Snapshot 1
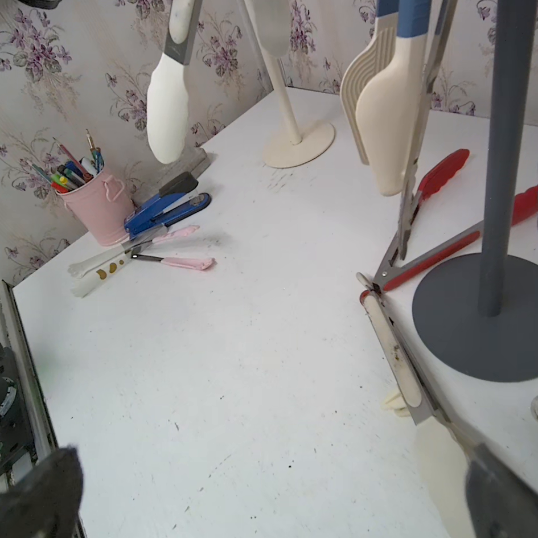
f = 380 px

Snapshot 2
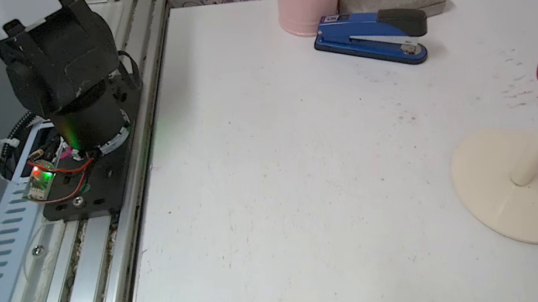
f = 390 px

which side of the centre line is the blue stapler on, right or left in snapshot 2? right
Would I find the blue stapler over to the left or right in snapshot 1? left
